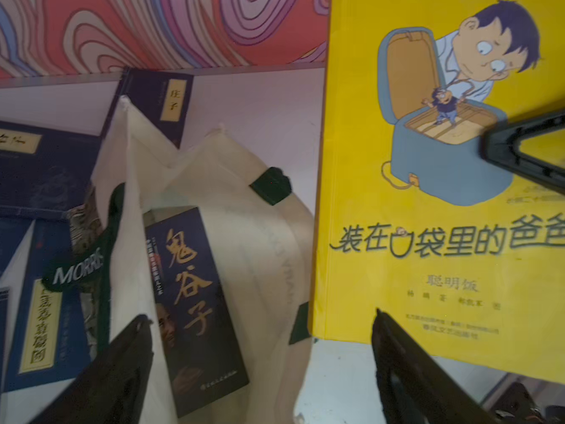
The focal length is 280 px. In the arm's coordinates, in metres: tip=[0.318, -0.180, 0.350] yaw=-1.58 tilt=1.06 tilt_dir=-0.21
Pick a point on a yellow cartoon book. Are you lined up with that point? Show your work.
Yellow cartoon book: at (462, 46)
Going straight down, the gripper lands at: (175, 352)
Gap right in the image ≈ 0.109 m
Gap up in the image ≈ 0.135 m
Image right, in the arm's axes = (cos(yaw), sin(yaw)) = (cos(-1.58), sin(-1.58)) = (-0.009, -1.000)
Image up, in the arm's axes = (-sin(yaw), cos(yaw)) = (1.000, -0.009)
Move = gap right × image right + gap up × image up = 0.109 × (-0.009, -1.000) + 0.135 × (1.000, -0.009) = (0.134, -0.110) m
New position = tip + move = (0.318, -0.180) + (0.134, -0.110) = (0.452, -0.290) m
Length of the move = √(0.134² + (-0.110)²) = 0.173 m
Lined up (within 0.02 m)? 0.173 ≥ 0.02, so no
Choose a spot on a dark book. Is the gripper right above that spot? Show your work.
Dark book: at (200, 345)
Going straight down, the gripper lands at: (175, 352)
Gap right in the image ≈ 0.027 m
Gap up in the image ≈ 0.007 m
Image right, in the arm's axes = (cos(yaw), sin(yaw)) = (cos(-1.58), sin(-1.58)) = (-0.009, -1.000)
Image up, in the arm's axes = (-sin(yaw), cos(yaw)) = (1.000, -0.009)
Move = gap right × image right + gap up × image up = 0.027 × (-0.009, -1.000) + 0.007 × (1.000, -0.009) = (0.007, -0.027) m
New position = tip + move = (0.318, -0.180) + (0.007, -0.027) = (0.325, -0.207) m
Length of the move = √(0.007² + (-0.027)²) = 0.028 m
Lined up (within 0.02 m)? 0.028 ≥ 0.02, so no
